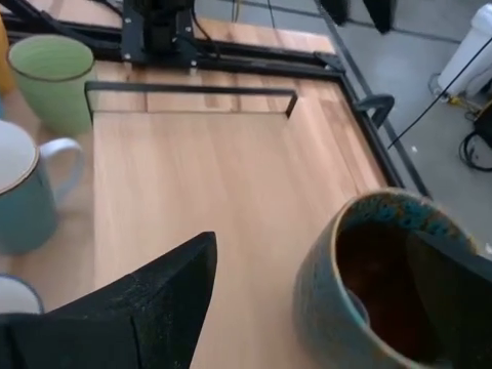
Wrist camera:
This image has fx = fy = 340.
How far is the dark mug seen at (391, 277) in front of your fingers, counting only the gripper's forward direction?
103 millimetres from the fingertips.

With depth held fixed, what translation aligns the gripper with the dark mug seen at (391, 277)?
Correction is 63 millimetres to the right and 87 millimetres down.

